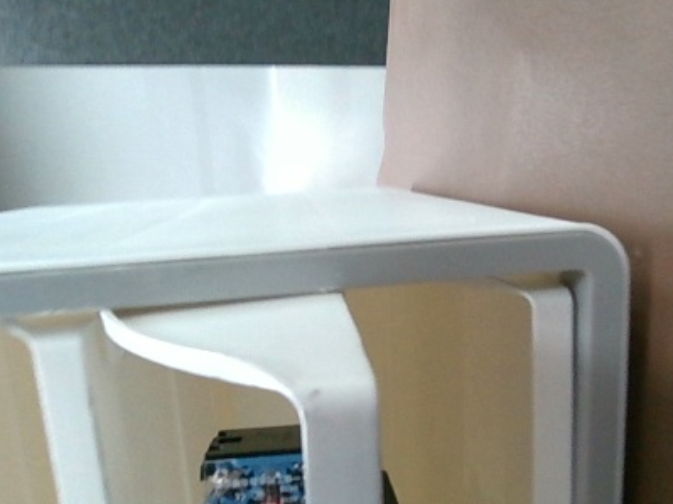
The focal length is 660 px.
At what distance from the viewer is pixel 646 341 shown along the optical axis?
181 mm

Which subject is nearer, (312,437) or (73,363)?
(312,437)

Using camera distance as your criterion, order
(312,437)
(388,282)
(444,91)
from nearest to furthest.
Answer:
(312,437) → (388,282) → (444,91)

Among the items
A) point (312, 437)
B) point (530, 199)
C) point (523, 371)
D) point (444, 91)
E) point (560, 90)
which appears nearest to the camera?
point (312, 437)

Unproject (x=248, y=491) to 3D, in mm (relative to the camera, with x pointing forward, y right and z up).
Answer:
(166, -22, -61)

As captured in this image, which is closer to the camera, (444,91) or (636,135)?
(636,135)

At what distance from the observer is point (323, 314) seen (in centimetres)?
15.5

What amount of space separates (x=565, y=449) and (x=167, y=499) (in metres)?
0.134

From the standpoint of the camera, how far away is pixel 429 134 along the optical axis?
1.464ft

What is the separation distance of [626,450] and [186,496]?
0.512ft

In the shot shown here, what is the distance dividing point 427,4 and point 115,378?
33.4 centimetres

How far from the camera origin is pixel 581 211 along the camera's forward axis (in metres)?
0.221

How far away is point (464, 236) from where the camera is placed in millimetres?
174

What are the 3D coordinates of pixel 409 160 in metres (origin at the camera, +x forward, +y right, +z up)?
(0.516, 0.058, 0.071)

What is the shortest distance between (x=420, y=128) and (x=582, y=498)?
326 mm

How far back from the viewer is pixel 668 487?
172 mm

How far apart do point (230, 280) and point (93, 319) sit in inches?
1.58

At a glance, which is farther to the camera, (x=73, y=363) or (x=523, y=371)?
(x=523, y=371)

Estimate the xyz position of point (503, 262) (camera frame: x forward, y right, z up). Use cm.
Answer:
(17.6, 4.6, -0.3)

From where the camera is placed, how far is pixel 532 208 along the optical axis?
265 millimetres

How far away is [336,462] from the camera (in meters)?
0.109

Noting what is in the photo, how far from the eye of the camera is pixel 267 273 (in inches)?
6.70

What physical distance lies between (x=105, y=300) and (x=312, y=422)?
3.25 inches
